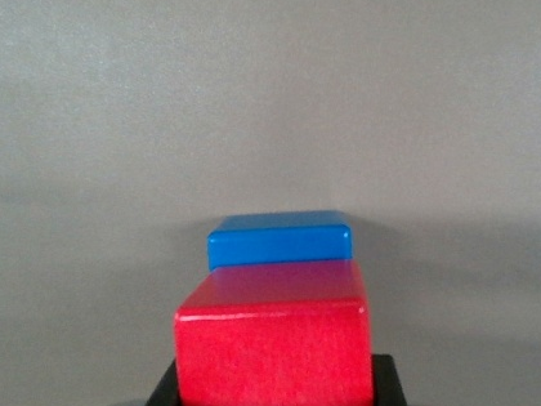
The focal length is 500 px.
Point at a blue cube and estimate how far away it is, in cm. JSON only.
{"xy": [280, 241], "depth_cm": 17.5}
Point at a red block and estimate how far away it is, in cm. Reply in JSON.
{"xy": [272, 383], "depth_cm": 12.6}
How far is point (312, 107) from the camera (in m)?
0.21
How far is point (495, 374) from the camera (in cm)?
23.0
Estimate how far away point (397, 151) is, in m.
0.22
